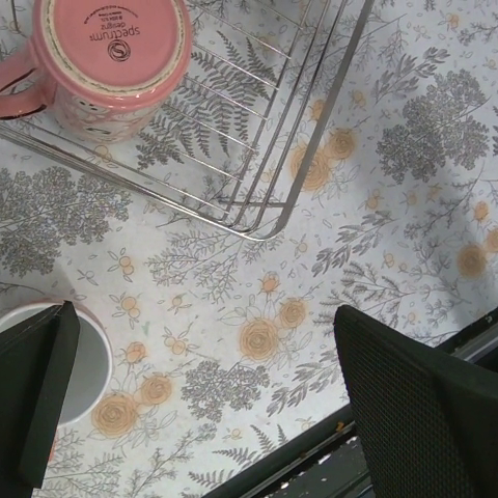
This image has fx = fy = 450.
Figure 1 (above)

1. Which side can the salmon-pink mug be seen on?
Left
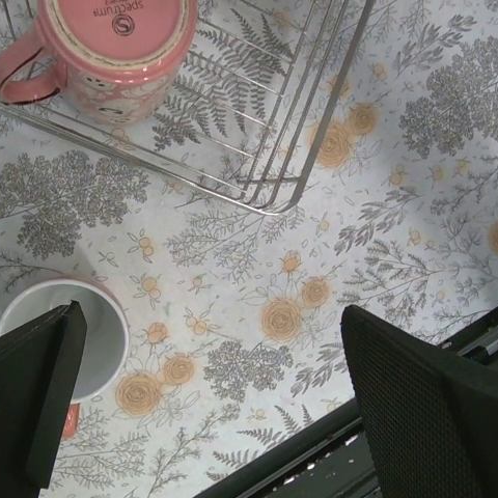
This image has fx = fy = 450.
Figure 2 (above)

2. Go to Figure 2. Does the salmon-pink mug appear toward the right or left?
Left
